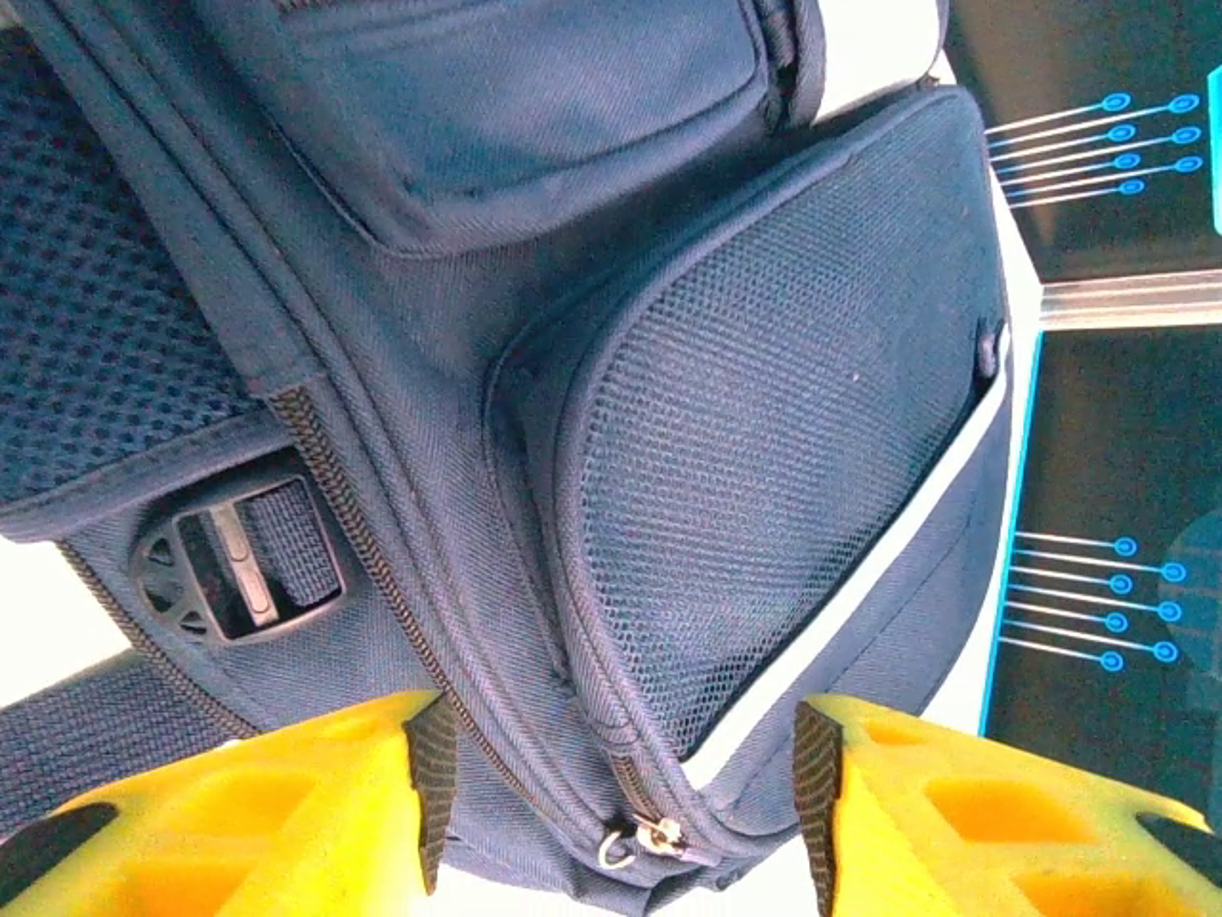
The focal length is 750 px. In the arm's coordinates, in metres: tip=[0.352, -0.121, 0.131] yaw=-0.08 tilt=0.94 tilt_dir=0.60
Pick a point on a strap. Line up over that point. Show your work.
Strap: pixel (107, 725)
Spot straight below the gripper: (312, 650)
Gap right in the image ~ -0.028 m
Gap up in the image ~ -0.017 m
Image right, in the arm's axes = (cos(yaw), sin(yaw)) = (cos(-0.08), sin(-0.08)) = (0.997, -0.080)
Image up, in the arm's axes = (-sin(yaw), cos(yaw)) = (0.080, 0.997)
Move = gap right * image right + gap up * image up = -0.028 * (0.997, -0.080) + (-0.017) * (0.080, 0.997) = (-0.029, -0.015) m
New position = tip + move = (0.352, -0.121) + (-0.029, -0.015) = (0.323, -0.136) m
Length of the move = sqrt((-0.029)**2 + (-0.015)**2) = 0.033 m
Lined up to begin with (within 0.02 m)? 0.033 >= 0.02, so no
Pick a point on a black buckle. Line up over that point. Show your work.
Black buckle: pixel (249, 558)
Spot straight below the gripper: (312, 650)
Gap right in the image ~ -0.016 m
Gap up in the image ~ 0.019 m
Image right, in the arm's axes = (cos(yaw), sin(yaw)) = (cos(-0.08), sin(-0.08)) = (0.997, -0.080)
Image up, in the arm's axes = (-sin(yaw), cos(yaw)) = (0.080, 0.997)
Move = gap right * image right + gap up * image up = -0.016 * (0.997, -0.080) + 0.019 * (0.080, 0.997) = (-0.014, 0.020) m
New position = tip + move = (0.352, -0.121) + (-0.014, 0.020) = (0.338, -0.101) m
Length of the move = sqrt((-0.014)**2 + 0.020**2) = 0.024 m
Lined up to begin with (within 0.02 m)? 0.024 >= 0.02, so no
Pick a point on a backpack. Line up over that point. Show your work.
Backpack: pixel (524, 358)
Spot straight below the gripper: (312, 650)
Gap right in the image ~ 0.026 m
Gap up in the image ~ 0.059 m
Image right, in the arm's axes = (cos(yaw), sin(yaw)) = (cos(-0.08), sin(-0.08)) = (0.997, -0.080)
Image up, in the arm's axes = (-sin(yaw), cos(yaw)) = (0.080, 0.997)
Move = gap right * image right + gap up * image up = 0.026 * (0.997, -0.080) + 0.059 * (0.080, 0.997) = (0.031, 0.057) m
New position = tip + move = (0.352, -0.121) + (0.031, 0.057) = (0.383, -0.064) m
Length of the move = sqrt(0.031**2 + 0.057**2) = 0.065 m
Lined up to begin with (within 0.02 m)? 0.065 >= 0.02, so no
